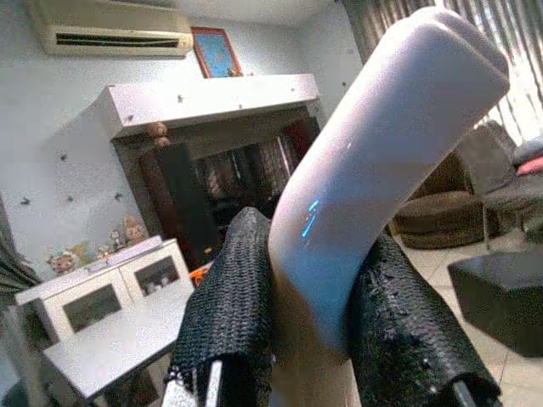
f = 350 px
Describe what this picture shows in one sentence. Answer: A black gripper holds a smooth, pale, rounded object up close in a living room with furniture and a tiled floor.
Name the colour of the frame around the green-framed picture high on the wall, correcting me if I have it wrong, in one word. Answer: Red
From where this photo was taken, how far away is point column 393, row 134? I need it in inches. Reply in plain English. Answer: The camera is 2.5 inches from point column 393, row 134.
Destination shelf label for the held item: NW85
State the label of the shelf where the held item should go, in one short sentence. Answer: The held item should go to the shelf labelled NW85.
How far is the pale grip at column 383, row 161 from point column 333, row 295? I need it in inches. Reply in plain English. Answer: I'd say 1.1 inches.
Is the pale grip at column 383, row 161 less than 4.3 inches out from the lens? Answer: yep
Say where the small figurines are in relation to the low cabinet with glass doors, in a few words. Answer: On top of it
